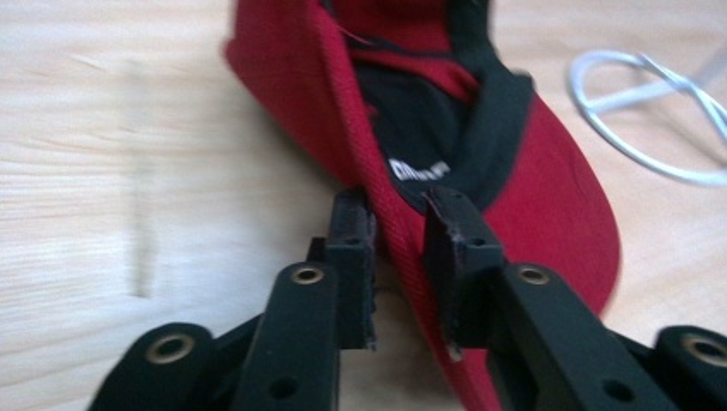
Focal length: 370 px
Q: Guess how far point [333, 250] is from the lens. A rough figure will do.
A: about 8 centimetres
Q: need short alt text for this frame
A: Gripper jaws around a red cap
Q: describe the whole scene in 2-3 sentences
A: A black two-jaw gripper has a red fabric item with black inner trim, likely a cap, between its jaws. It's over a light wood-grain surface, with a looped white cable off to one side. The image is a bit blurry.
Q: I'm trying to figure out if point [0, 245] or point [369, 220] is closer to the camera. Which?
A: point [369, 220]
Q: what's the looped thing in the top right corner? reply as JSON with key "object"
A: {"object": "white cable"}
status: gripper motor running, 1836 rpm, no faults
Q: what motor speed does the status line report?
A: 1836 rpm
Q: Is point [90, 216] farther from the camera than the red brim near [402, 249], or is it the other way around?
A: point [90, 216]
